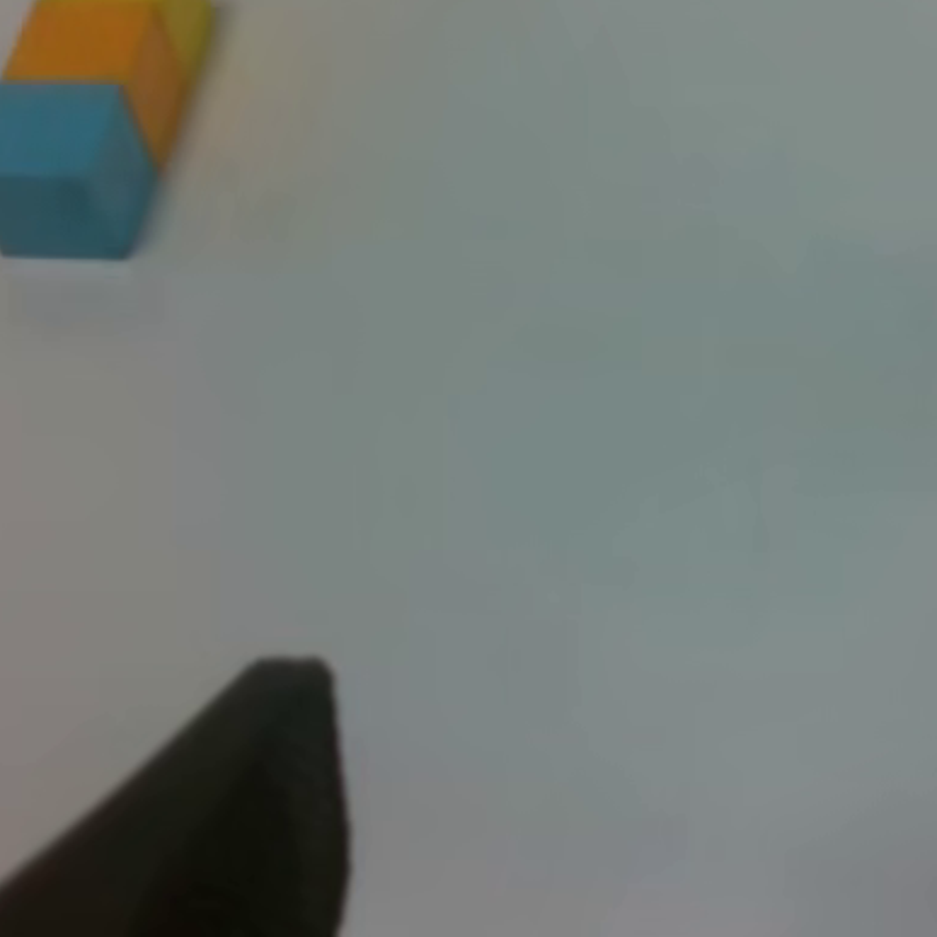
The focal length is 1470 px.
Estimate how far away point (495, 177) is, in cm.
48.8
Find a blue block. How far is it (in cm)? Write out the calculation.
Location: (56, 175)
Endpoints: (58, 83), (58, 255)
Size in pixels = 255 - 83 = 172 px
Actual size ≈ 5.4 cm
Distance from the camera = focal length × actual size / size in pixels = 1470 × 5.4 / 172 = 46.2 cm
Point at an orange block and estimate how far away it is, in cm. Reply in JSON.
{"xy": [117, 42], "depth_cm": 47.8}
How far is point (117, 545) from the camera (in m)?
0.400
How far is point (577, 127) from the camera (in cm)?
50.4
